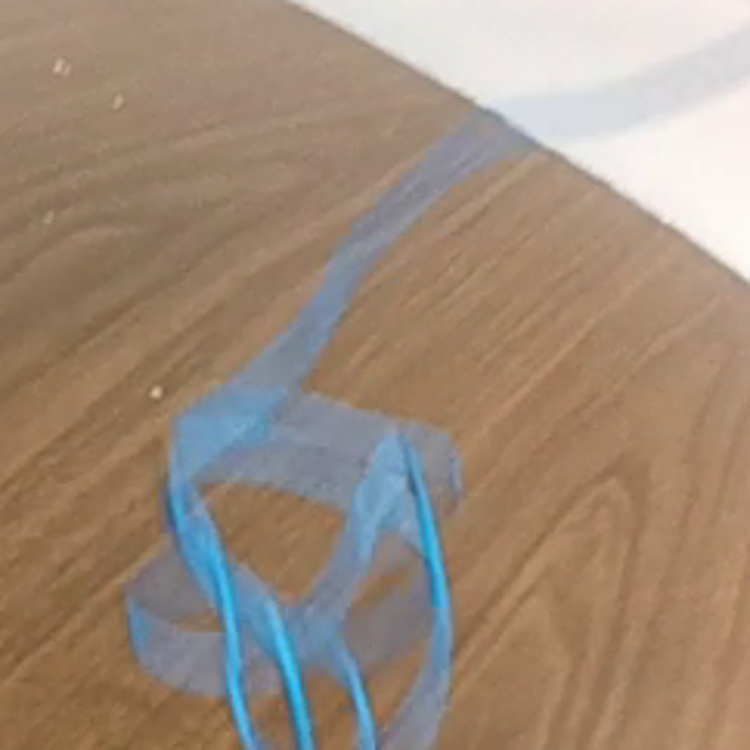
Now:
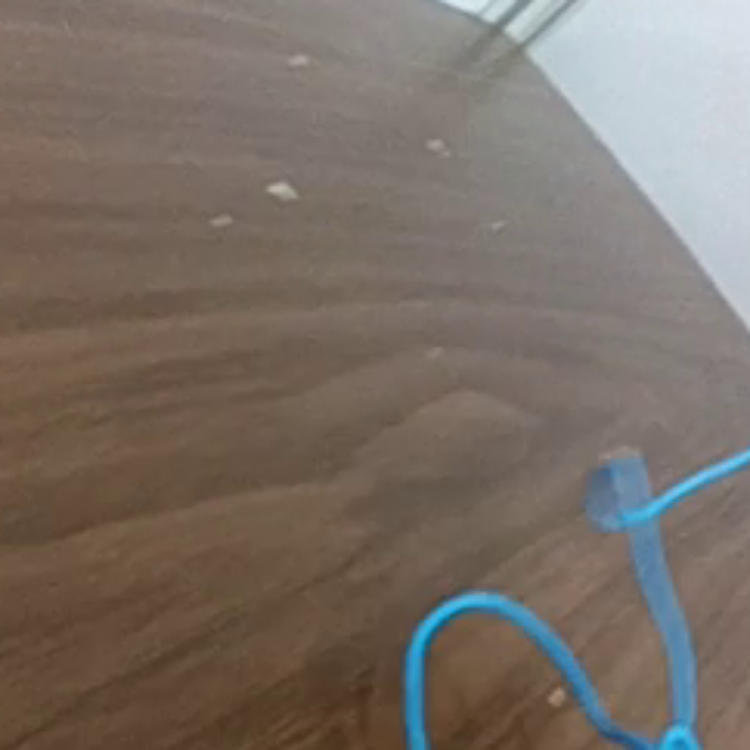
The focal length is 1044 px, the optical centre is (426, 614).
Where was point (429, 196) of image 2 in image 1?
[51, 109]
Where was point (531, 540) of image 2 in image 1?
[134, 305]
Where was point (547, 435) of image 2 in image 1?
[156, 233]
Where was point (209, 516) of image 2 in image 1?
out of view
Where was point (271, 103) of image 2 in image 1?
out of view
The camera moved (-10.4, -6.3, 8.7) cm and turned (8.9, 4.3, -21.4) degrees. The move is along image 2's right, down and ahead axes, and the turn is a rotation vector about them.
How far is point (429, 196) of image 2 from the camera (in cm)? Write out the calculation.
Same point in image 1: (51, 109)
Lens distortion: too large to triangulate
Estimated depth ~ 29.6 cm
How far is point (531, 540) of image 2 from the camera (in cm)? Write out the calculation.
Same point in image 1: (134, 305)
Lens distortion: too large to triangulate
Estimated depth ~ 22.7 cm
